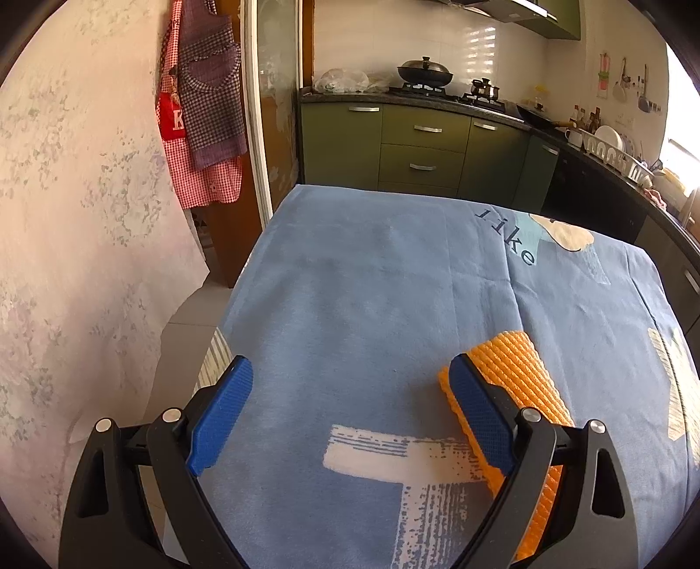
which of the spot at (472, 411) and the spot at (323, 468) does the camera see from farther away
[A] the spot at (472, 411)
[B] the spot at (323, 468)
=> B
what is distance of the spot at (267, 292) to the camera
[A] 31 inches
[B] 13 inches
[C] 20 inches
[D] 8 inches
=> D
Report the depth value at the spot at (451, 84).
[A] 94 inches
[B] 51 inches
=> B
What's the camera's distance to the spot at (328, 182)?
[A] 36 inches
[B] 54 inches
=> B
